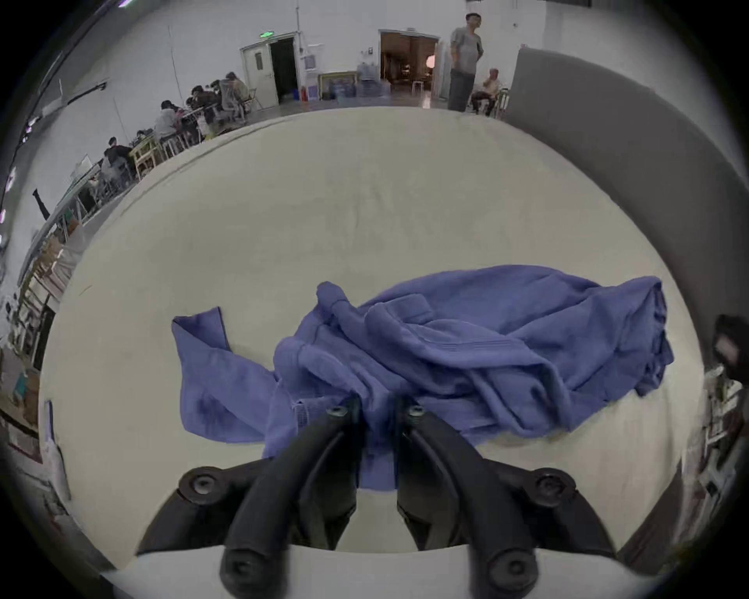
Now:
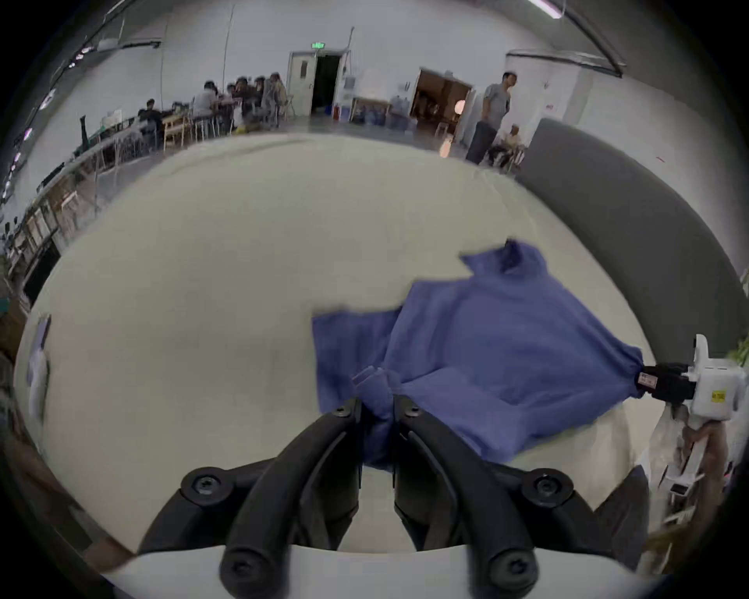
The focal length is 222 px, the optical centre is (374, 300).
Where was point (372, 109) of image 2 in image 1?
[340, 82]
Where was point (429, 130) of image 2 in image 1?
[405, 91]
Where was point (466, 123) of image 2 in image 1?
[442, 76]
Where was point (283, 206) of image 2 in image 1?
[214, 221]
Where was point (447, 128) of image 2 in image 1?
[422, 84]
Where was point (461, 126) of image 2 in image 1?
[437, 80]
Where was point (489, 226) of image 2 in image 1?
[486, 179]
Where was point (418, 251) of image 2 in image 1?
[384, 240]
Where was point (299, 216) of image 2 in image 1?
[228, 230]
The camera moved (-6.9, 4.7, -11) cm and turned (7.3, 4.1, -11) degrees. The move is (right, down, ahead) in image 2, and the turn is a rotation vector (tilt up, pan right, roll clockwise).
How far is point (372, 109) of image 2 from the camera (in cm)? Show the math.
Match in image 1: (340, 82)
Lens distortion: too large to triangulate
Depth: about 433.4 cm
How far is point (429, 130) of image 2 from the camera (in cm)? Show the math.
Match in image 1: (405, 91)
Lens distortion: too large to triangulate
Depth: about 569.6 cm
